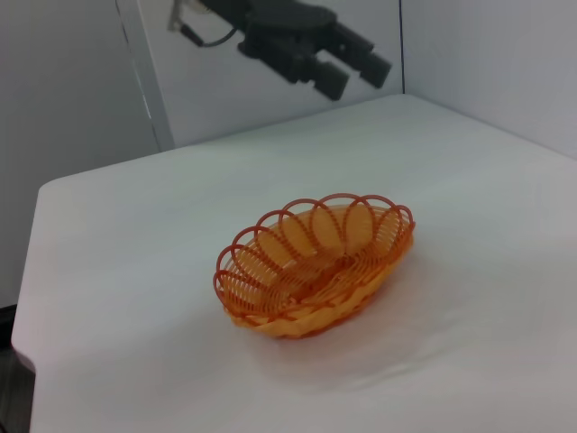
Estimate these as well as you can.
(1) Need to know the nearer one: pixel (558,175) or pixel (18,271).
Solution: pixel (558,175)
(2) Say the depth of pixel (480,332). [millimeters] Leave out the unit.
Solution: 384
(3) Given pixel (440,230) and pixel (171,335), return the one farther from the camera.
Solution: pixel (440,230)
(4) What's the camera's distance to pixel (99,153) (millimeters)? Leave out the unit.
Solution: 1093
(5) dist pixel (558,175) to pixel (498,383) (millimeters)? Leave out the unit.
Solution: 317
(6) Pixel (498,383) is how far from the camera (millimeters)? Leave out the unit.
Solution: 340
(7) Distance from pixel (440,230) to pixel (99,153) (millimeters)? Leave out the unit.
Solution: 794
